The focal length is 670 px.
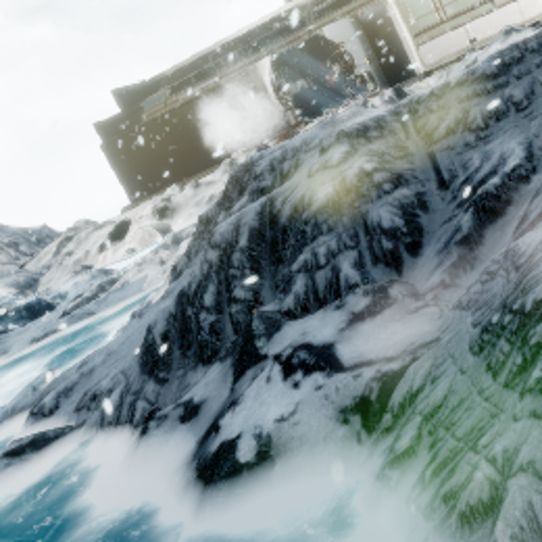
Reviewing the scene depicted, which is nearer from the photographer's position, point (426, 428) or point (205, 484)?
point (426, 428)

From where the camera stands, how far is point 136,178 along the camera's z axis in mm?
29302

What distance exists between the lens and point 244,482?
3952 mm

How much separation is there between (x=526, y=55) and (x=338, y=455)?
3979 mm

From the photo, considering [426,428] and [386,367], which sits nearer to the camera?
[426,428]

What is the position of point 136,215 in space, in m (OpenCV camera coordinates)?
(-4.17, -1.91, 23.32)

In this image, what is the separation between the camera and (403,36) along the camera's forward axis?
836 inches

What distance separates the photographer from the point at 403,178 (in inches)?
215

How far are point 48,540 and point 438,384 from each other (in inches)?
124

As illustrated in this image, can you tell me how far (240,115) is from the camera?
25.5m

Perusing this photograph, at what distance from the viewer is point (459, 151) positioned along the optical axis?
5338 mm

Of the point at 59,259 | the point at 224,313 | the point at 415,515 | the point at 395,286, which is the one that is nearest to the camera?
the point at 415,515

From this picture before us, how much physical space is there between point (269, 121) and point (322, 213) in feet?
67.2

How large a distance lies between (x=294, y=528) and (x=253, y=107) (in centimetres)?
2305

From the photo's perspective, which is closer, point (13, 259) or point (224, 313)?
point (224, 313)

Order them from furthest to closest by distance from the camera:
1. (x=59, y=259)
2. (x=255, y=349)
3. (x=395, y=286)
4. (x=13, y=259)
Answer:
1. (x=13, y=259)
2. (x=59, y=259)
3. (x=255, y=349)
4. (x=395, y=286)

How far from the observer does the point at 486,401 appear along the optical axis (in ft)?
9.49

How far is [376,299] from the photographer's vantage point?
4.45m

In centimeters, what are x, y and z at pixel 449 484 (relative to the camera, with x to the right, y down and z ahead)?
(75, 89, 279)

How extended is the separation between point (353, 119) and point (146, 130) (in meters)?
22.0

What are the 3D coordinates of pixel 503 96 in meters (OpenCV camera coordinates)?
(2.01, -1.52, 5.43)

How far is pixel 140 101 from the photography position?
95.2ft

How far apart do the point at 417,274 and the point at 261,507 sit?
1.81 metres
